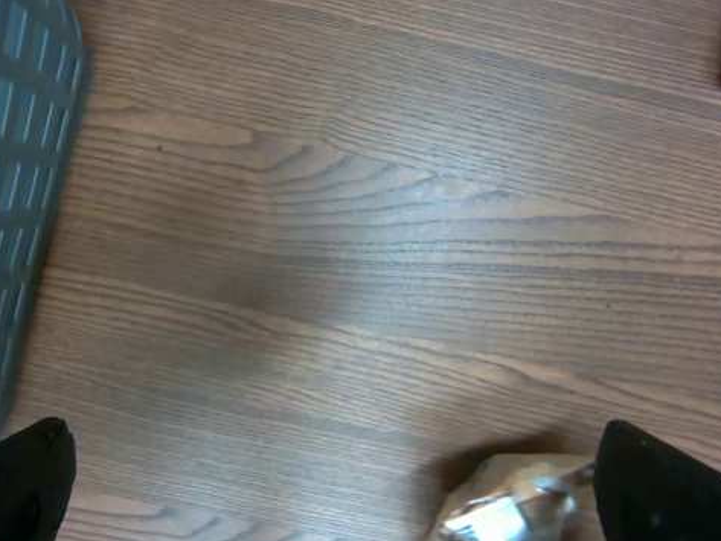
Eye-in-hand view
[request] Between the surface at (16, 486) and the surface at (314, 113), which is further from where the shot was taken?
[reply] surface at (314, 113)
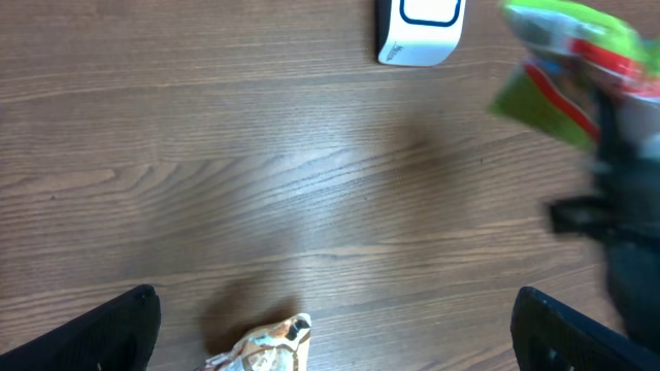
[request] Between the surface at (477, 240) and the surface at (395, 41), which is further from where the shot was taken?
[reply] surface at (477, 240)
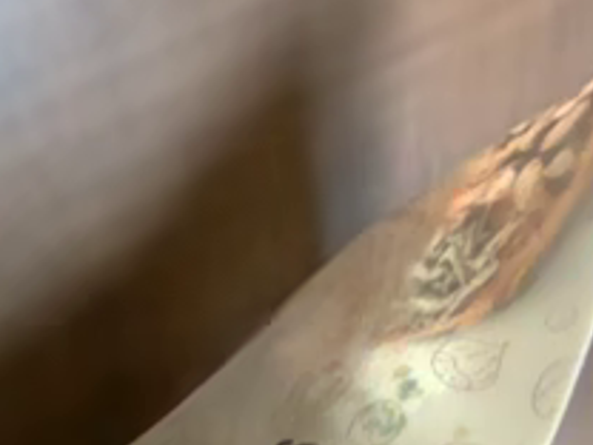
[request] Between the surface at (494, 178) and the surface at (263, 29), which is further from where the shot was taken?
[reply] surface at (263, 29)
